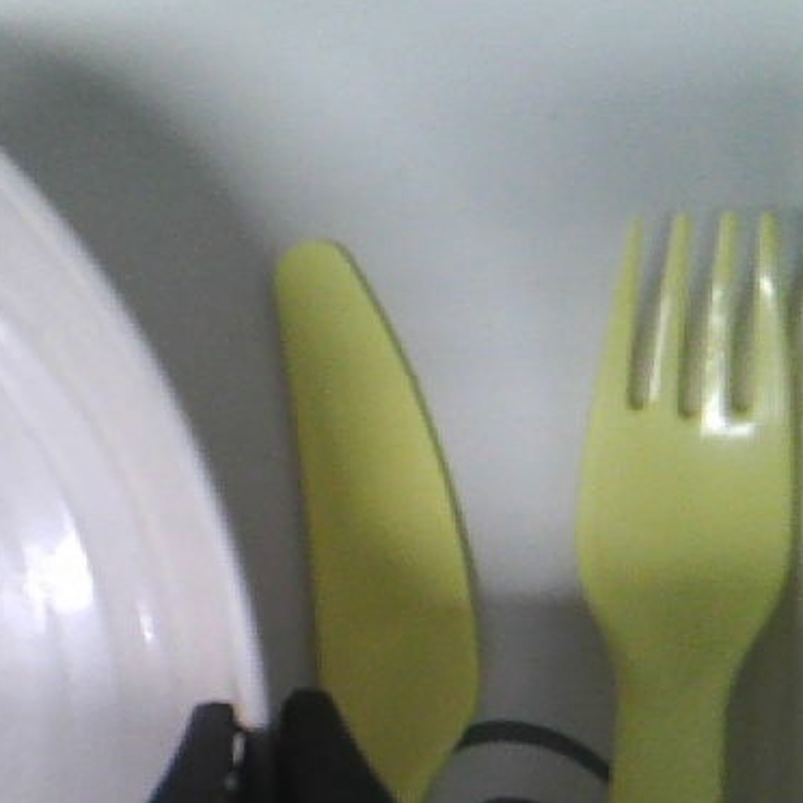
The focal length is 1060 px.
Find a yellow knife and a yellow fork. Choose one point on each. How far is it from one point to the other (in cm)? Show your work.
Yellow knife: pixel (385, 534), depth ≈ 15.0 cm
Yellow fork: pixel (687, 480), depth ≈ 13.4 cm
Offset across the image ≈ 3.7 cm
Depth offset = 15.0 - 13.4 = 1.6 cm
Distance = √(offset across the image² + depth offset²) = √(3.7² + 1.6²) = 4.0 cm
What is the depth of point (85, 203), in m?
0.178
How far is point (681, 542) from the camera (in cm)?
13.3
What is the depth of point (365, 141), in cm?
16.3
